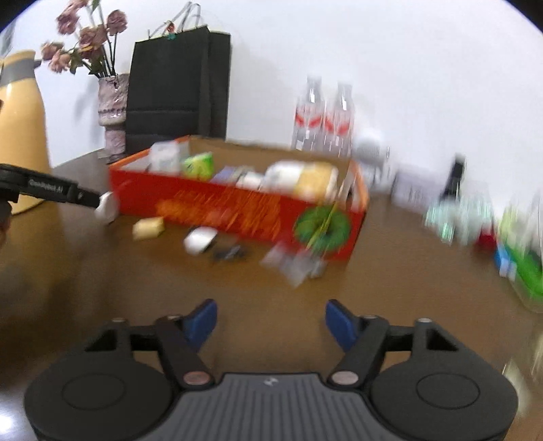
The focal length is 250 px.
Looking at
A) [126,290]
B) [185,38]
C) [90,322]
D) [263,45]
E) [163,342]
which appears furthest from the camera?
[263,45]

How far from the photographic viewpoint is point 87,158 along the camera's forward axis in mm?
566

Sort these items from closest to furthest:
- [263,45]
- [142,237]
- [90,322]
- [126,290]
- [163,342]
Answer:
[163,342]
[90,322]
[126,290]
[142,237]
[263,45]

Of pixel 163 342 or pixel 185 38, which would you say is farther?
pixel 185 38

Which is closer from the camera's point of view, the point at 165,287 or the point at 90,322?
the point at 90,322

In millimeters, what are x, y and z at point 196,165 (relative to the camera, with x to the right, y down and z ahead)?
(-126, -129, 389)

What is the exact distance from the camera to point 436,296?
236mm

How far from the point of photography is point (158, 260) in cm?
23.9

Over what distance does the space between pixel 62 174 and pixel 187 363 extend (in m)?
0.668

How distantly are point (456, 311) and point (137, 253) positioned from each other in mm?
352

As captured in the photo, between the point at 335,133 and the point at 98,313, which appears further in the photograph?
the point at 335,133

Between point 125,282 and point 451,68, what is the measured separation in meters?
0.694

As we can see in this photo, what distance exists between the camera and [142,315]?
0.178m

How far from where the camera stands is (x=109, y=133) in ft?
1.806

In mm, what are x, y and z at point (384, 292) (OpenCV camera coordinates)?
(113, 50, 236)

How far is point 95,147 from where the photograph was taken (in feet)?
2.356

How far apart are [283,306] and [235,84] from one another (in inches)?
21.45

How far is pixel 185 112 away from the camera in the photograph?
0.464 metres

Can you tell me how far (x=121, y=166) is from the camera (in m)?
0.292

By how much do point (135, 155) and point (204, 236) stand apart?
187 mm

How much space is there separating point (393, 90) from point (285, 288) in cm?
49.3

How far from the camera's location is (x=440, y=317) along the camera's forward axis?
0.210 m

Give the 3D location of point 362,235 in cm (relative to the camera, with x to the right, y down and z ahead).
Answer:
(12.4, -1.2, 33.3)
